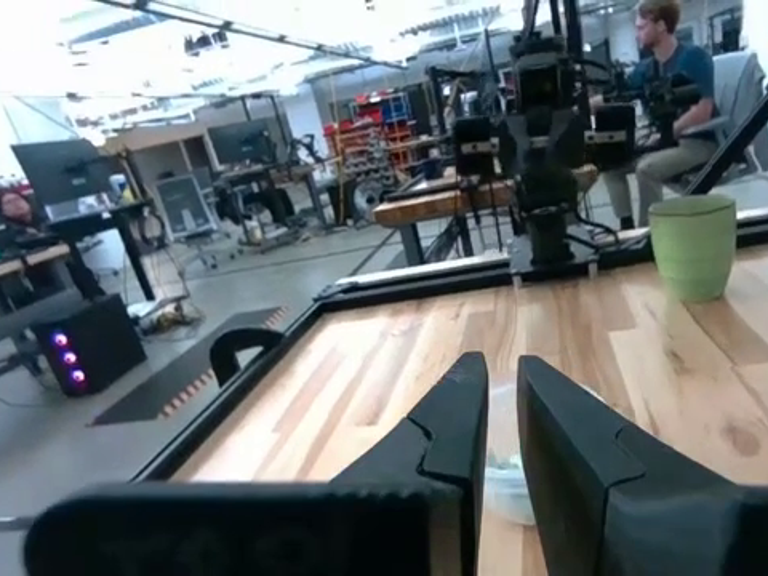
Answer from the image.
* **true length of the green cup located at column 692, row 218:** 12.0 centimetres
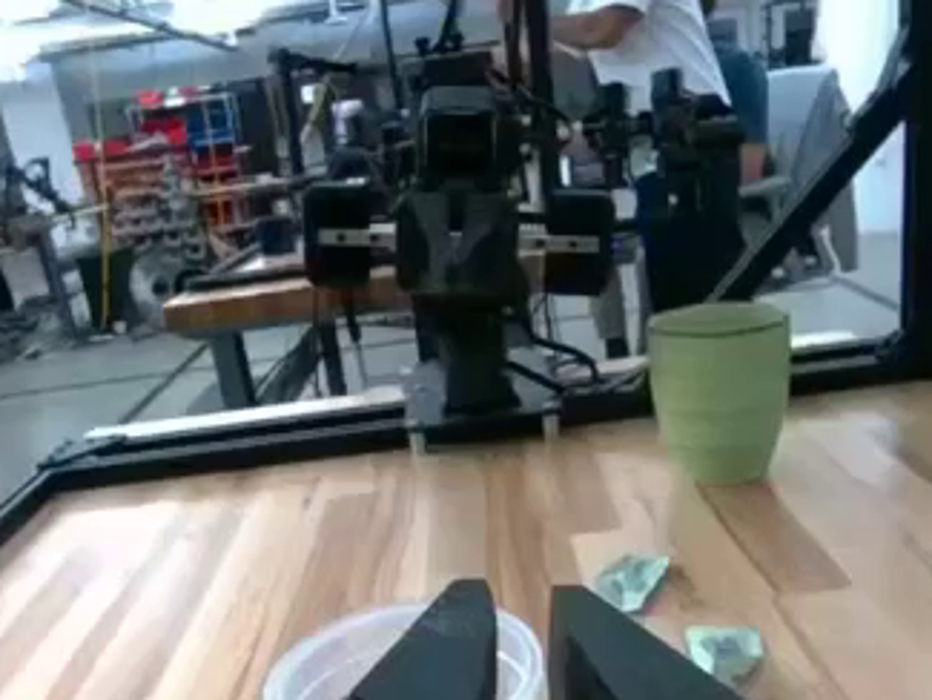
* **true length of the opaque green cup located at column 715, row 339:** 11.6 centimetres
